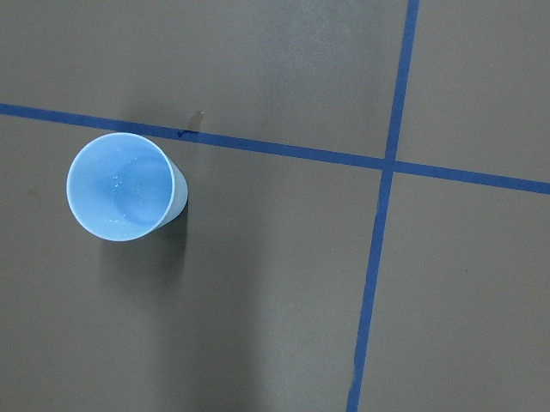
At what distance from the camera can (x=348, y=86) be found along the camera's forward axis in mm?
358

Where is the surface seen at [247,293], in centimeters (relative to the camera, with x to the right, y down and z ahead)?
(-2.6, 8.0, 35.9)

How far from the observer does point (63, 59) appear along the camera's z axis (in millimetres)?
363

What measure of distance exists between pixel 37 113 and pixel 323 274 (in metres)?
0.300

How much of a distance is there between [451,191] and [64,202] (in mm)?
352

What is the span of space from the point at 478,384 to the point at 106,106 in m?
0.421

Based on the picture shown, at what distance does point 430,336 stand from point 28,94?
428mm

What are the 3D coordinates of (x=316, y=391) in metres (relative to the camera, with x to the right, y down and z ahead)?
(0.037, 0.169, 0.358)

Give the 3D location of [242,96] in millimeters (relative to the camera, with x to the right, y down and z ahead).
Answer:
(-29, -98, 360)

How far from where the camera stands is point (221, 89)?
36.0 centimetres

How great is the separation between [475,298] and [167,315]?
0.915ft

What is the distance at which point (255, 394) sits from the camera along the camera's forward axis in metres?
0.359

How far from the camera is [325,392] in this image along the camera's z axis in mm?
358

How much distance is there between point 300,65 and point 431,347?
0.921ft

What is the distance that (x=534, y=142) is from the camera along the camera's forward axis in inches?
14.00

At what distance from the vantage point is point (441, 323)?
1.169 feet

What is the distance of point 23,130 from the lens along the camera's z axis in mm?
364

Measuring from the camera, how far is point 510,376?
13.99 inches
